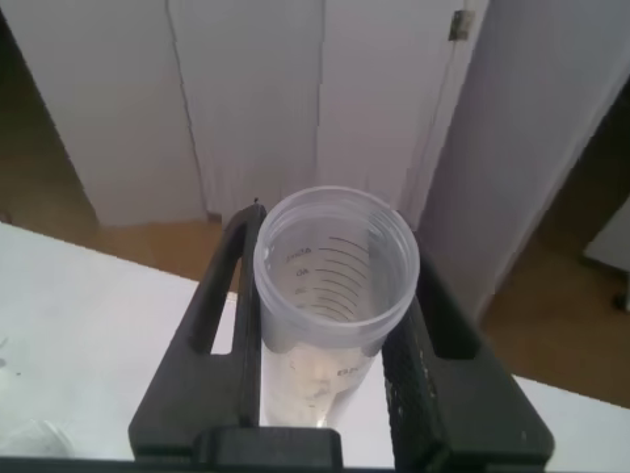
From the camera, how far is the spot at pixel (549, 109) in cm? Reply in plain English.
Depth: 84.5 centimetres.
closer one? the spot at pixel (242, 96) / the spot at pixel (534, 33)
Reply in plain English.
The spot at pixel (534, 33) is closest.
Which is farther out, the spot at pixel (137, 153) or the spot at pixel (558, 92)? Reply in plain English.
That would be the spot at pixel (137, 153).
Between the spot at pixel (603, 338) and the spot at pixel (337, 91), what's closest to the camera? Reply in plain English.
The spot at pixel (337, 91) is nearer.
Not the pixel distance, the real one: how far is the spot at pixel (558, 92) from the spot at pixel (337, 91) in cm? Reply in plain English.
Estimated: 44.9 centimetres.
